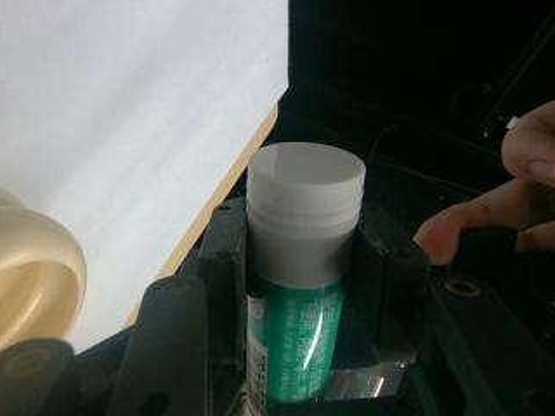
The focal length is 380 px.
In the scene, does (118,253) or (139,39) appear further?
(118,253)

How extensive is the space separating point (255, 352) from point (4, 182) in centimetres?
21.3

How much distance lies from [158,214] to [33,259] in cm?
27.7

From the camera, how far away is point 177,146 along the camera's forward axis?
1.270 ft

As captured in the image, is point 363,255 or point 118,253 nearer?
point 363,255

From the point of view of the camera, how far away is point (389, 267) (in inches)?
3.07

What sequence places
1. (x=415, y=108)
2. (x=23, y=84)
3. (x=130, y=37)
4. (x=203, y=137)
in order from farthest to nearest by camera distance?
(x=415, y=108) > (x=203, y=137) > (x=130, y=37) > (x=23, y=84)

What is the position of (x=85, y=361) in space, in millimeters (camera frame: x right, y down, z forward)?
(-32, 26, 61)

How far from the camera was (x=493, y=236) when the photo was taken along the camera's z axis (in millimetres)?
146

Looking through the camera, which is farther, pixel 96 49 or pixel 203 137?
pixel 203 137

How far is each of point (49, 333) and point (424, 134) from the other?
4.848 ft

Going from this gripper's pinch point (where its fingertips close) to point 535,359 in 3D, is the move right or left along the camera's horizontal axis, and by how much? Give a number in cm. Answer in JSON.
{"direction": "right", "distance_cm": 3.2}

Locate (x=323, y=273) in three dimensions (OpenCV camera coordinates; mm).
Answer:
(11, 15, 88)

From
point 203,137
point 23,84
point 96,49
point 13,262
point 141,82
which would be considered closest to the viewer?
point 13,262

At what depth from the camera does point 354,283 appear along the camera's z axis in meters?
0.092

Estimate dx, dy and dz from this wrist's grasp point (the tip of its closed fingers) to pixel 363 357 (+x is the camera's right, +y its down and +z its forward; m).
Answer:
(0.022, 0.040, 0.005)

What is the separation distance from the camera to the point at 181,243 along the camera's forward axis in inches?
21.66

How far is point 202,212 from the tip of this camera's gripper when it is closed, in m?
0.461

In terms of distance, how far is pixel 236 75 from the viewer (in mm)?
433

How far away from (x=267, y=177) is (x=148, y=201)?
0.331 metres

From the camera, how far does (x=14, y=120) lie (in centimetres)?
21.4

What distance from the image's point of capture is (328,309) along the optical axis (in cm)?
9.5

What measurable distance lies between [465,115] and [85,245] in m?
1.407

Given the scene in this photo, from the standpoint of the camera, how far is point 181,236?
49.6cm

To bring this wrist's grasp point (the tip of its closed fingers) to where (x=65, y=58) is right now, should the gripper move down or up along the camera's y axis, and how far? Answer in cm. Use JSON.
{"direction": "up", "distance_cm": 9.9}

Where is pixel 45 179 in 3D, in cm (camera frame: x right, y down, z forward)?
(-16.1, -2.0, 25.4)

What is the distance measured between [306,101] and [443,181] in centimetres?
63.4
